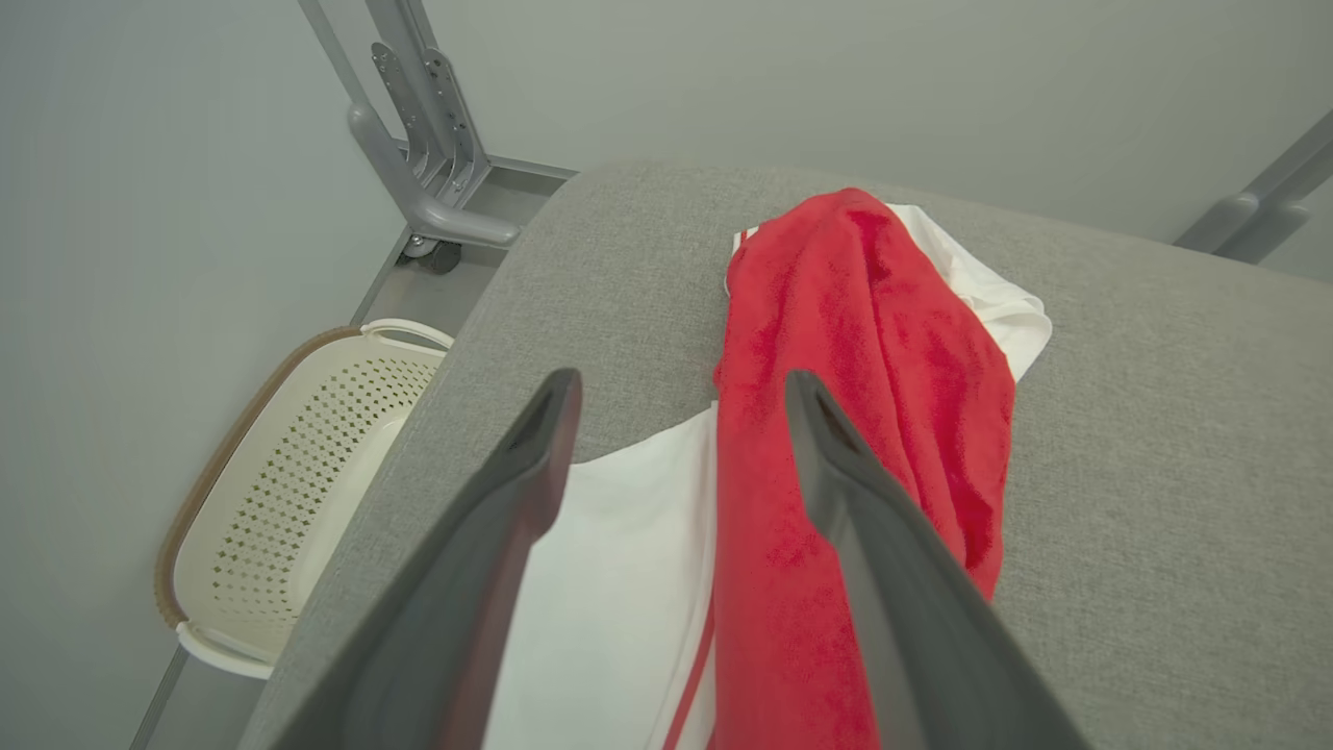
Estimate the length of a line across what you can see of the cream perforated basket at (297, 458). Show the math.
Physical size: about 31.7 cm
Endpoints: (190, 654), (373, 322)
Size in the image = sqrt((373 - 190)^2 + (654 - 322)^2) = 379 px
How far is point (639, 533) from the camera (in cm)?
18.9
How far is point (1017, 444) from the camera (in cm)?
22.7
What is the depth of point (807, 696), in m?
0.147
